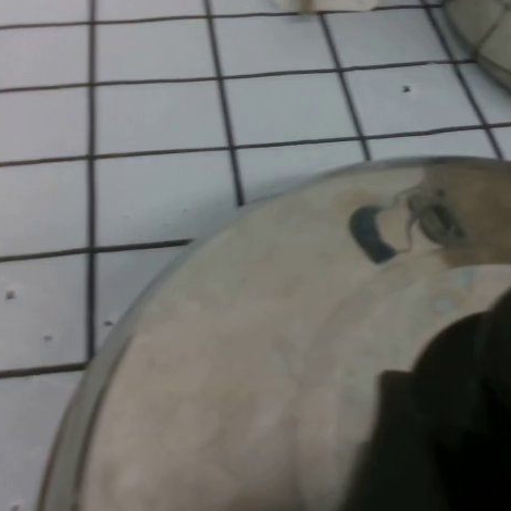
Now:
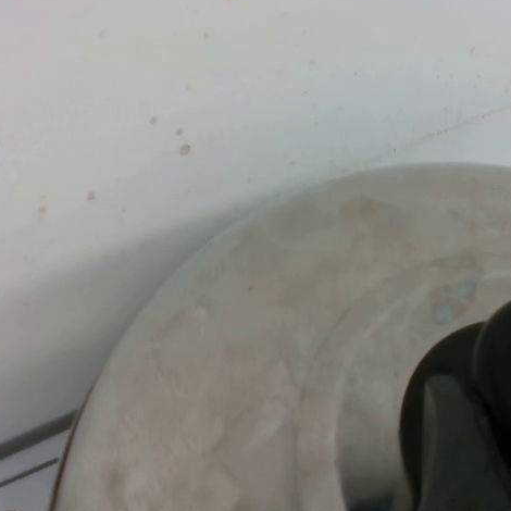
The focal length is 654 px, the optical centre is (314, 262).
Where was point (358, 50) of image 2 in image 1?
out of view
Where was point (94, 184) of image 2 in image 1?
out of view
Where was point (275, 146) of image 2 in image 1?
out of view
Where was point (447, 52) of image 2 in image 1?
out of view
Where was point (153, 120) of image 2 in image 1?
out of view
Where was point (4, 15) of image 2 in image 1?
out of view
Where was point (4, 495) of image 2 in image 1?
out of view
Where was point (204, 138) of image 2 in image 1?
out of view
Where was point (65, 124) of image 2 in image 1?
out of view
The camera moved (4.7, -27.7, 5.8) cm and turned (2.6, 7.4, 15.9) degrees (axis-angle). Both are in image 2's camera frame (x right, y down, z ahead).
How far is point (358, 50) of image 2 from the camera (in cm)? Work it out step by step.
Same point in image 1: out of view, so can't triangulate
Depth ≈ 29.7 cm
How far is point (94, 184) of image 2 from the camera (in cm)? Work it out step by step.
Same point in image 1: out of view, so can't triangulate
Depth ≈ 27.6 cm
